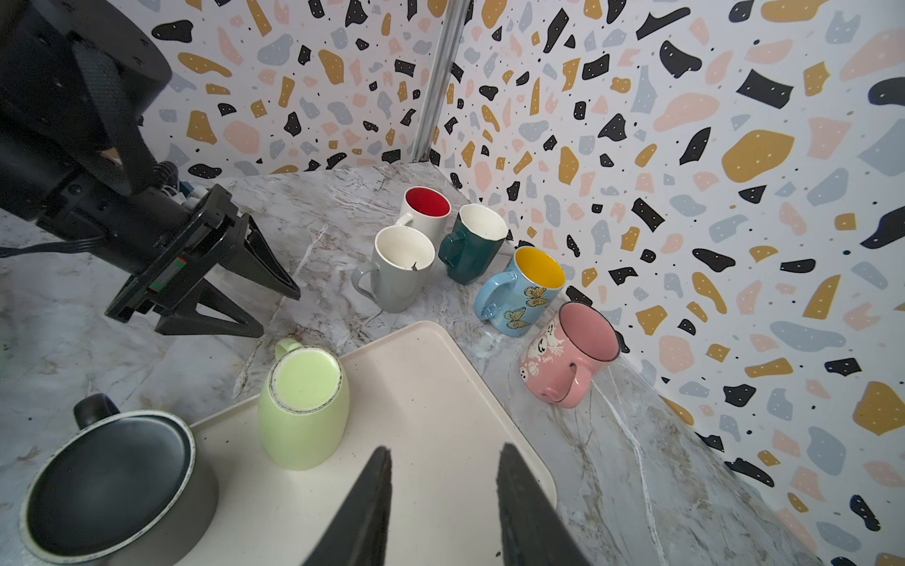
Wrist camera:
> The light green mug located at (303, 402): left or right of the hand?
left
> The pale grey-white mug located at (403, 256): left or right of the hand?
left
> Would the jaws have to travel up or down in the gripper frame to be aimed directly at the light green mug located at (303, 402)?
down
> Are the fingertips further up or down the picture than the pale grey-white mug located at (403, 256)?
down
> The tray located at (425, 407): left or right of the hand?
left
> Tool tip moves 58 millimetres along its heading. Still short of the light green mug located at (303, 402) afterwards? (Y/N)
Y
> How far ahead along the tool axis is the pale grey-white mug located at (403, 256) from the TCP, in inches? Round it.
14 inches
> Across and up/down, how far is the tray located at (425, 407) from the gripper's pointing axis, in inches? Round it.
1 inch left; 9 inches down
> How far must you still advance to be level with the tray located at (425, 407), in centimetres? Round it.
22 centimetres
